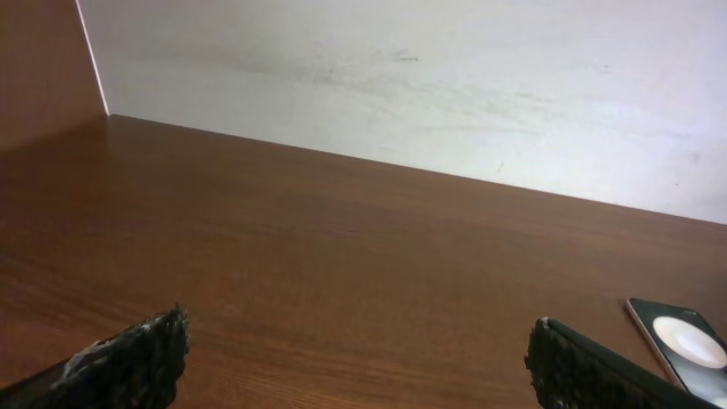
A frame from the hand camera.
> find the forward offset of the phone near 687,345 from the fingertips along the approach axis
176mm
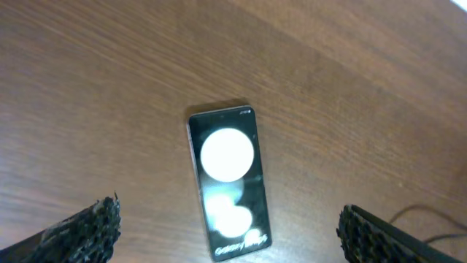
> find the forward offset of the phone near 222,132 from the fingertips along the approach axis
149mm
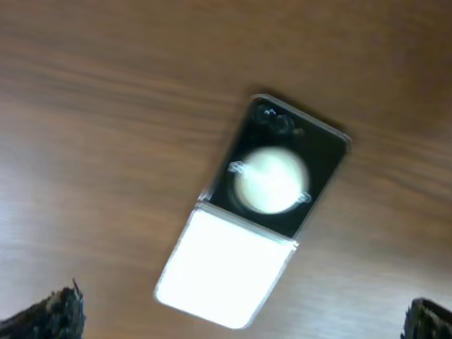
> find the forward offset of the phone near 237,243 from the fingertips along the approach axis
134mm
